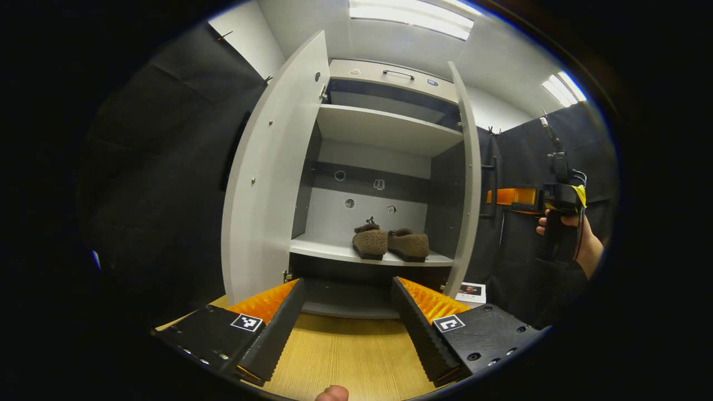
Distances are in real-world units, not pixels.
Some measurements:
point-to-point distance point (428, 109)–point (313, 177): 58 centimetres.
point (274, 293) depth from viewpoint: 11 centimetres.
depth at point (318, 131): 64 centimetres.
point (428, 109) camera depth: 59 centimetres.
